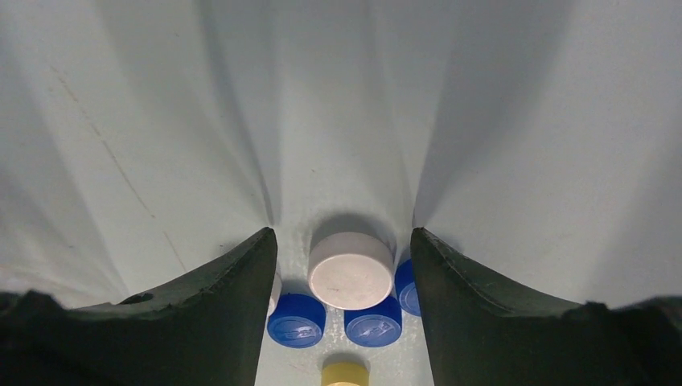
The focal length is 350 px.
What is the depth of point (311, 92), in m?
0.121
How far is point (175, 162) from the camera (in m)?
0.139
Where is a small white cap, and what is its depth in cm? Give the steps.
Position in the image: (351, 257)
Endpoints: (308, 271), (392, 271)
Apparent size = 392 - 308 = 84 px
True size ≈ 3.7 cm
Depth = focal length * true size / apparent size = 350 * 3.7 / 84 = 15.4 cm
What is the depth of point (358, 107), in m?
0.124
